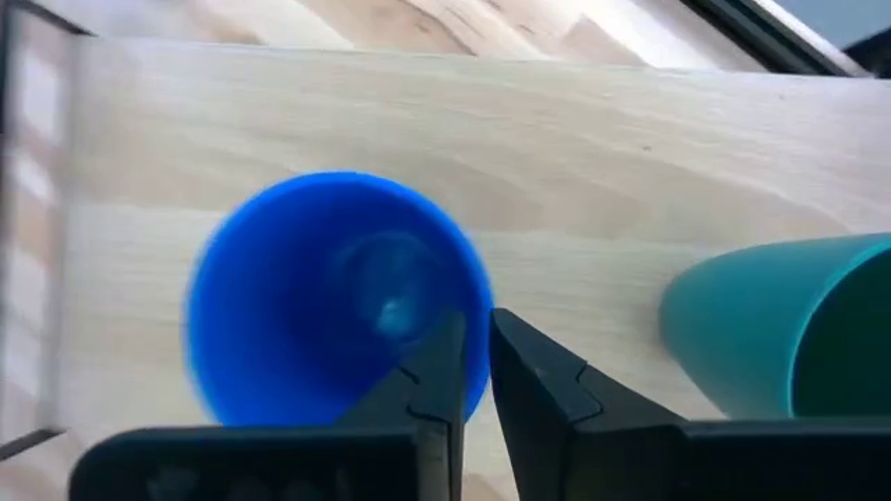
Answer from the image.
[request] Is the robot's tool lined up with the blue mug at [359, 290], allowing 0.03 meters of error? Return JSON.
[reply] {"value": false}
